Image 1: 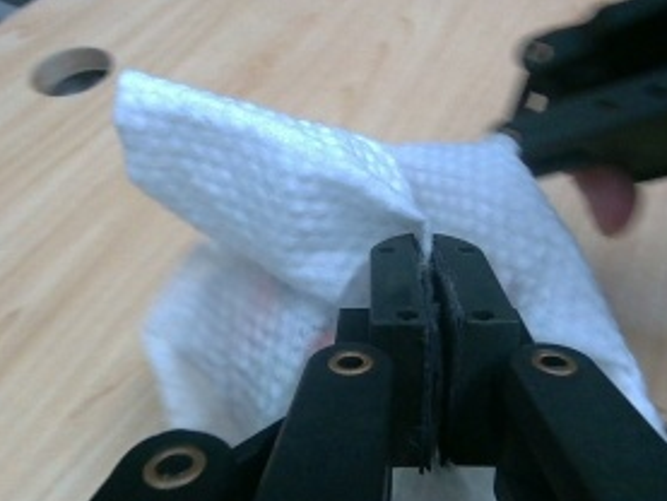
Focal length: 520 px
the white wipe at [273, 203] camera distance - 10.9cm
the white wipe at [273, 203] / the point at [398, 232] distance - 2.6cm
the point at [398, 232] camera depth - 10.5cm
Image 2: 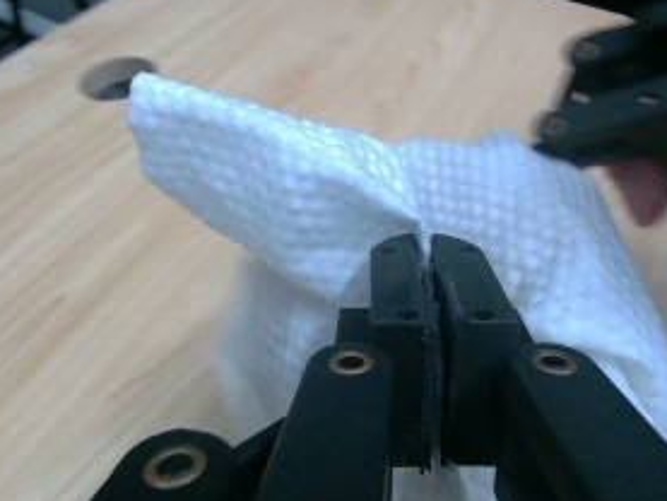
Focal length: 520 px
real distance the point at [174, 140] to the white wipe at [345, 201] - 3.6cm
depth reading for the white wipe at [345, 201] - 10.7cm
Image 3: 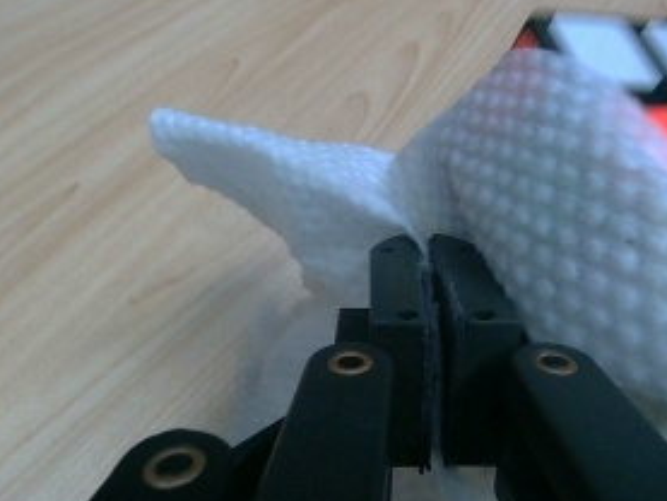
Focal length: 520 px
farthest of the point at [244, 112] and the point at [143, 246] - the point at [244, 112]
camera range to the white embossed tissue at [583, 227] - 6.8cm
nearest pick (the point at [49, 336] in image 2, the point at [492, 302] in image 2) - the point at [492, 302] in image 2
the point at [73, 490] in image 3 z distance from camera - 15.7cm
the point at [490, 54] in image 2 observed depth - 36.1cm
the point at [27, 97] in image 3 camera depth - 24.8cm
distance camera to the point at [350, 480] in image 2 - 5.2cm
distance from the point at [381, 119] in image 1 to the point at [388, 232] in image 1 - 20.6cm
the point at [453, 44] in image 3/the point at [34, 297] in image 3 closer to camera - the point at [34, 297] in image 3
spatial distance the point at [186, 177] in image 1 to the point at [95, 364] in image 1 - 14.6cm
